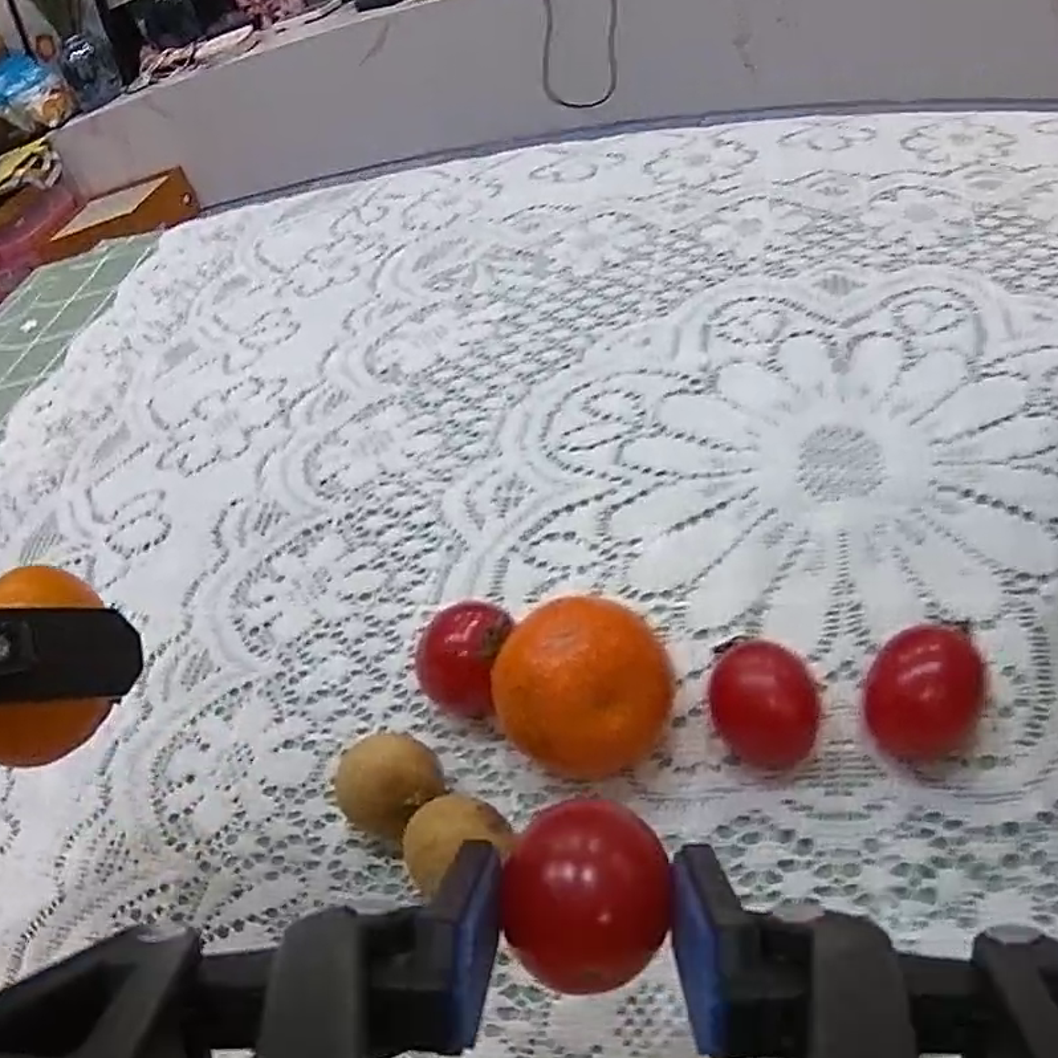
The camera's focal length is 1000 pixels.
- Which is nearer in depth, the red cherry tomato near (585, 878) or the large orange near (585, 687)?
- The red cherry tomato
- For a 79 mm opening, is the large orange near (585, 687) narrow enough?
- Yep
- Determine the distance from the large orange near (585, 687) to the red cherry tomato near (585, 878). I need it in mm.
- 94 mm
